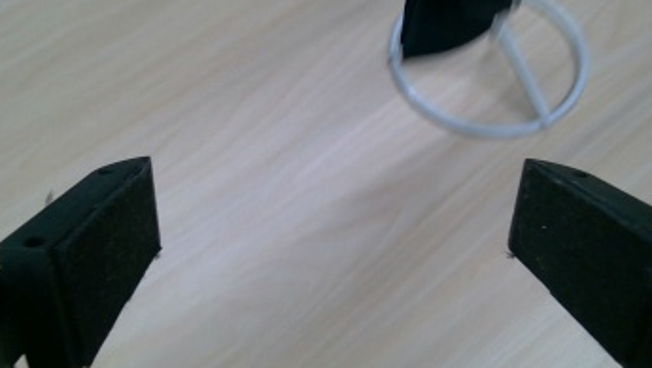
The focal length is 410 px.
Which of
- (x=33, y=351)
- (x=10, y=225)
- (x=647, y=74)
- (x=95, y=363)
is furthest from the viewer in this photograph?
(x=647, y=74)

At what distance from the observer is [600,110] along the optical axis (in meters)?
0.288

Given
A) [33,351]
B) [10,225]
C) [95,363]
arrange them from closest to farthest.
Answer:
[33,351] < [95,363] < [10,225]

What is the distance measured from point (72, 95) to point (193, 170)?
121mm

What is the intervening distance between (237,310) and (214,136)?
12.0 centimetres

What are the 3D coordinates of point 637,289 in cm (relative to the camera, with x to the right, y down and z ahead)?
(5.1, 1.7, 6.9)

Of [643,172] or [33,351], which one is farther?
[643,172]

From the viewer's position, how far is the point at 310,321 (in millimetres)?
240

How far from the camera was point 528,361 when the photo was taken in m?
0.231

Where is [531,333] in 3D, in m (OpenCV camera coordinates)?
(0.115, 0.084, 0.236)

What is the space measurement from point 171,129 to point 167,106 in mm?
20

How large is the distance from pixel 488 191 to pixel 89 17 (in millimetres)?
340

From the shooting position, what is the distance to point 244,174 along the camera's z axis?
0.275 m

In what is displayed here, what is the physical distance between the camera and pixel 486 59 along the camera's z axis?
305mm

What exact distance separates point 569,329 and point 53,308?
0.845ft

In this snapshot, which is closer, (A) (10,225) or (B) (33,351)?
(B) (33,351)

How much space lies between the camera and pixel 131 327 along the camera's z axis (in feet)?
0.786

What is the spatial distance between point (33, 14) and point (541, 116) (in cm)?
41.0

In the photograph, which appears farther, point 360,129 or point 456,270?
point 360,129

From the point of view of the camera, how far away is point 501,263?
0.251m

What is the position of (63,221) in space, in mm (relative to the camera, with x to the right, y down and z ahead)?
(-45, 6, 68)

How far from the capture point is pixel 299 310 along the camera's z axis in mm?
242

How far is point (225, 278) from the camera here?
0.250 meters
